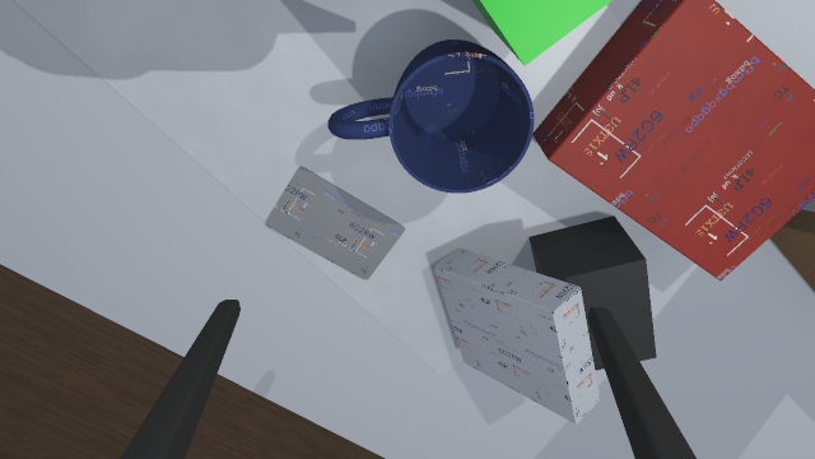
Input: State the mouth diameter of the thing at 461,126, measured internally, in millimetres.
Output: Approx. 70mm.
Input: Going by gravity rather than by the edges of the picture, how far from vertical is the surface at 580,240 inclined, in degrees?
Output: Approx. 0 deg.
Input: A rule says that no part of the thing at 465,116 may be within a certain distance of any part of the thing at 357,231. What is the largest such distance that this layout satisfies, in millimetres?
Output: Approx. 57mm.
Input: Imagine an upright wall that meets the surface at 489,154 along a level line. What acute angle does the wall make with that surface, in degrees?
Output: Approx. 4 deg.
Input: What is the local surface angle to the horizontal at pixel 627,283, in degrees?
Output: Approx. 0 deg.
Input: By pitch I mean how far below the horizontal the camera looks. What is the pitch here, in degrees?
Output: Approx. 62 deg.
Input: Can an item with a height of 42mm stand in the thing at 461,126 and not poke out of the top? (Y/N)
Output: Y.
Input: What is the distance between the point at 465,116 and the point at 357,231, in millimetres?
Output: Approx. 111mm.
